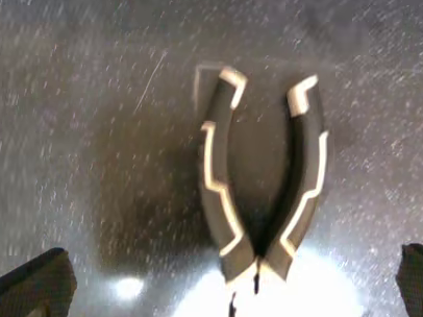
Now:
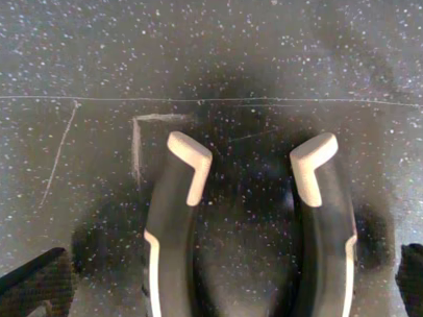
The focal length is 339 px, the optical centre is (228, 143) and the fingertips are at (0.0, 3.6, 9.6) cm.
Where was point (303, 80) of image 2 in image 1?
[296, 52]
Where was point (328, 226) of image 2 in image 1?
[311, 125]
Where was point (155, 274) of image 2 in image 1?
[210, 145]
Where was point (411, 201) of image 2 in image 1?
[359, 129]
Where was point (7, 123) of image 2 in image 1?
[120, 61]
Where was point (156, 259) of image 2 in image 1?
[211, 136]
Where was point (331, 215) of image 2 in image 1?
[312, 118]
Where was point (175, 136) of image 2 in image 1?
[226, 69]
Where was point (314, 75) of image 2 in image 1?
[302, 50]
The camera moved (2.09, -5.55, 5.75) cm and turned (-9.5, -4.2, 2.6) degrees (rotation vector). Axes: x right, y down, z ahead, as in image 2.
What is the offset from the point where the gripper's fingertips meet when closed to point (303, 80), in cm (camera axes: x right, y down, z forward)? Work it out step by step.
Same point in image 1: (296, 52)
Lens distortion: small
Without the rotation = (296, 52) rotated by (9.5, 4.2, -2.6) degrees = (322, -18)
Shift in y = -18 − 80 = -98 px
Pixels from centre = -18 − 143 = -161 px
Depth = (focal length × move down − pixels from centre × move ahead) / shift = (339 × (-5.55) − (-161) × 5.75) / (-98) = (-1881.45 − (-925.75)) / (-98) = -955.7 / (-98) = 9.8 cm
Right of the camera = (x − centre x) × depth / focal length = (303 − 228) × 9.8 / 339 = 2.2 cm
Down from the camera = (y − centre y) × depth / focal length = (80 − 143) × 9.8 / 339 = -1.8 cm
Offset = (right, down, depth) − fingertips = (2.2, -1.8, 9.8) − (0.0, 3.6, 9.6) = (2.2, -5.4, 0.2) cm
Is that point where the fingertips would close? no
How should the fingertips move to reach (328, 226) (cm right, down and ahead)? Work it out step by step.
Same point in image 1: (311, 125)
Lens distortion: small
Without the rotation = (311, 125) rotated by (9.5, 4.2, -2.6) degrees = (338, 62)
Shift in y = 62 − 226 = -164 px
Pixels from centre = 62 − 143 = -81 px
Depth = (focal length × move down − pixels from centre × move ahead) / shift = (339 × (-5.55) − (-81) × 5.75) / (-164) = (-1881.45 − (-465.75)) / (-164) = -1415.7 / (-164) = 8.6 cm
Right of the camera = (x − centre x) × depth / focal length = (328 − 228) × 8.6 / 339 = 2.5 cm
Down from the camera = (y − centre y) × depth / focal length = (226 − 143) × 8.6 / 339 = 2.1 cm
Offset = (right, down, depth) − fingertips = (2.5, 2.1, 8.6) − (0.0, 3.6, 9.6) = (2.5, -1.5, -1.0) cm
Is that point where the fingertips would close? maybe
